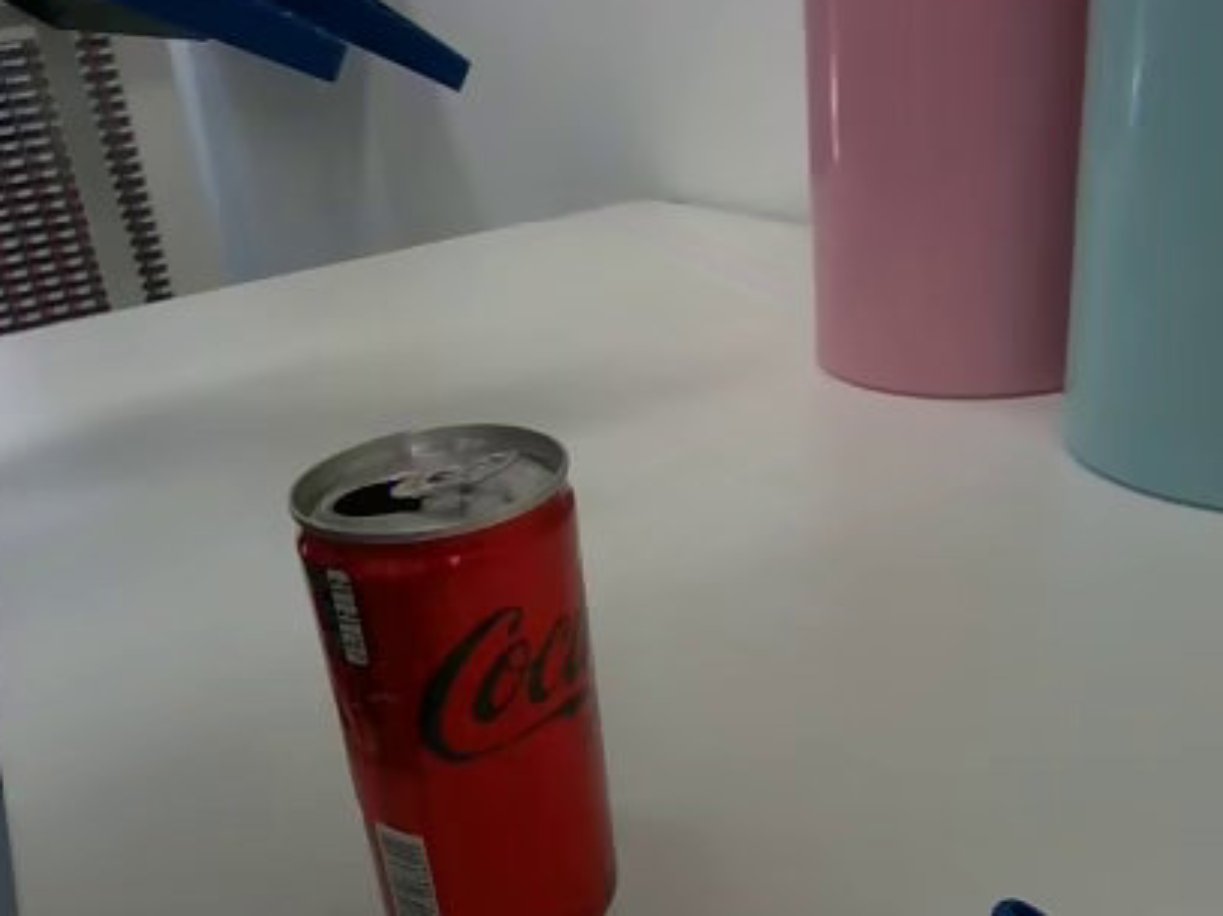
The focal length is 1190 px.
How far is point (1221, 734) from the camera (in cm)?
28.4
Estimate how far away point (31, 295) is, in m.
2.752
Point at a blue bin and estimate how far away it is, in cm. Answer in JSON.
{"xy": [1173, 295], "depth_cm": 37.4}
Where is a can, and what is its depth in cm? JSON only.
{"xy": [449, 602], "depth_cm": 20.1}
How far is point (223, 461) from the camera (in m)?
0.553
